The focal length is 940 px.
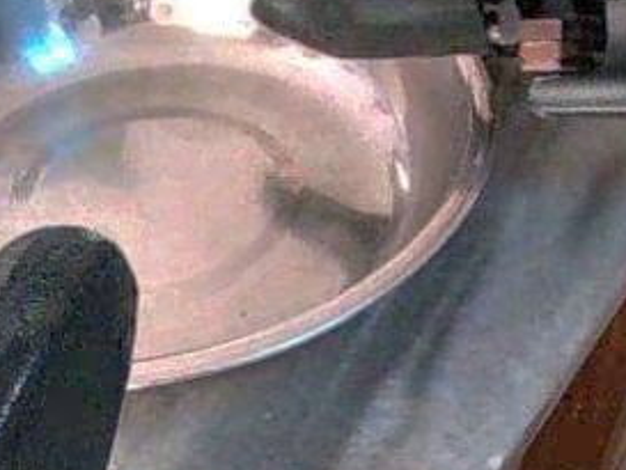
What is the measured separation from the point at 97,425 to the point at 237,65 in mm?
180

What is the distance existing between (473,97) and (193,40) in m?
0.090

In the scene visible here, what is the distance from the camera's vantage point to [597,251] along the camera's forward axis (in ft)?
0.672

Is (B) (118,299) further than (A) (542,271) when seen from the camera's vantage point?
No

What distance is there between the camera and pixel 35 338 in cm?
7.5

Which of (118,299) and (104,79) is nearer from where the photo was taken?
(118,299)

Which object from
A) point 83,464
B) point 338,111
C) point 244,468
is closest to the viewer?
point 83,464

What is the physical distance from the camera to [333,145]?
23.5 centimetres

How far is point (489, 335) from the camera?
0.191m

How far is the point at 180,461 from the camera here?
0.174 m

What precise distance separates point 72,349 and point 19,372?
0.010m

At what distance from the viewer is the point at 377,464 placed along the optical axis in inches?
6.78

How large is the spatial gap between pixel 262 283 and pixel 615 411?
0.487 meters

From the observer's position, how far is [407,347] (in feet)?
0.624

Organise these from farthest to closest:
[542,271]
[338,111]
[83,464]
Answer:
[338,111] > [542,271] > [83,464]

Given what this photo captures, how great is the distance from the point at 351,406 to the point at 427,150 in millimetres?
72

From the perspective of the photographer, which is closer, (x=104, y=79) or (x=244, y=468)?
(x=244, y=468)

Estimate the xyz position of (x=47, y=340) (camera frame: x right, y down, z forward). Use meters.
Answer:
(-0.021, 0.009, 0.076)

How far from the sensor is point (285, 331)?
16.9 centimetres

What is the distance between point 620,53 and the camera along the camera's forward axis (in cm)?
18.4

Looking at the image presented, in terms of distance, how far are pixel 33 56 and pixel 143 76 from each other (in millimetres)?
31

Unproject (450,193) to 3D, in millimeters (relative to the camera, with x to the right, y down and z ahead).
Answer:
(29, -9, 197)

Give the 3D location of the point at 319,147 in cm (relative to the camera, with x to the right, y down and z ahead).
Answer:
(0.2, -2.2, 23.5)
